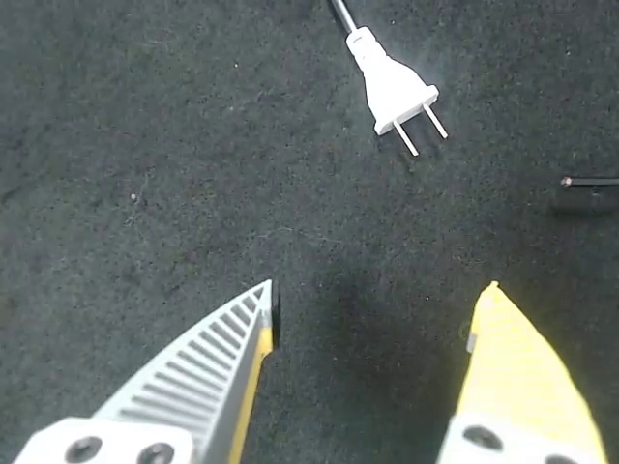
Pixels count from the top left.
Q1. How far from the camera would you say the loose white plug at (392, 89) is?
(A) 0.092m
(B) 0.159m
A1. (B)

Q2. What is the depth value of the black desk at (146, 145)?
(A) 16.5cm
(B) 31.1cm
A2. (A)

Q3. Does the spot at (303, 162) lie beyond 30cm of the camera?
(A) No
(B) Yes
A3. (A)

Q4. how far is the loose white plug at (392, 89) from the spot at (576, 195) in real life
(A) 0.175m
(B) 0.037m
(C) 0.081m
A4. (C)

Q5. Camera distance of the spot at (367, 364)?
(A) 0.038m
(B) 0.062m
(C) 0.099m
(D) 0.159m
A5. (D)

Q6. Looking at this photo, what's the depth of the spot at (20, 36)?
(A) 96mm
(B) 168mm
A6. (B)

